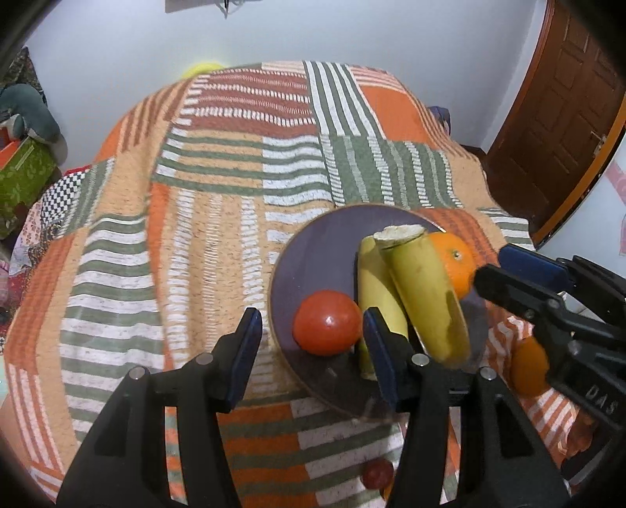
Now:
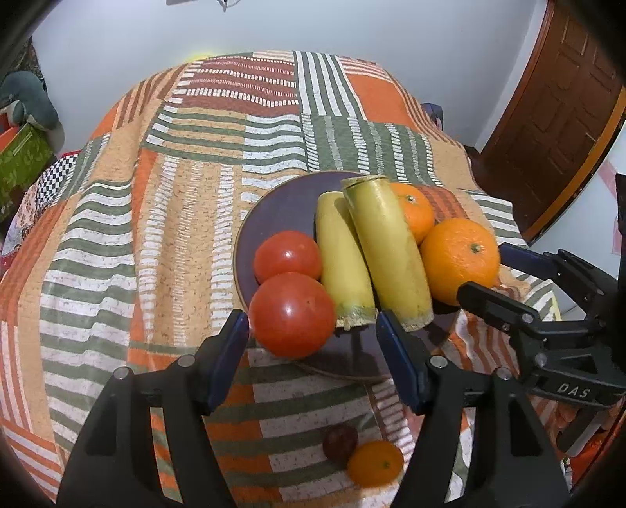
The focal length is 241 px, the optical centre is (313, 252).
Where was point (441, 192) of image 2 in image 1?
[463, 217]
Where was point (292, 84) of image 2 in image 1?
[306, 100]
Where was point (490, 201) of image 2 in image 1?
[509, 221]
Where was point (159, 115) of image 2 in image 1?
[167, 141]
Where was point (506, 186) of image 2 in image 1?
[512, 186]
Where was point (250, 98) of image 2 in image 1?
[264, 117]
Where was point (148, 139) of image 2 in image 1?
[158, 170]
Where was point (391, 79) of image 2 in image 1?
[404, 90]
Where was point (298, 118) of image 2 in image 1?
[317, 139]
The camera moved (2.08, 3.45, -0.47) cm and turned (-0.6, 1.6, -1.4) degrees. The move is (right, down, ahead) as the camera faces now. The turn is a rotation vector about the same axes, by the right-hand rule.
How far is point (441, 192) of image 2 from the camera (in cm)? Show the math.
Match in image 1: (463, 217)
Lens distortion: too large to triangulate
Estimated depth ≈ 27.2 cm
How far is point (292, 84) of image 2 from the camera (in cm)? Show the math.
Match in image 1: (306, 100)
Lens distortion: too large to triangulate
Estimated depth ≈ 34.1 cm
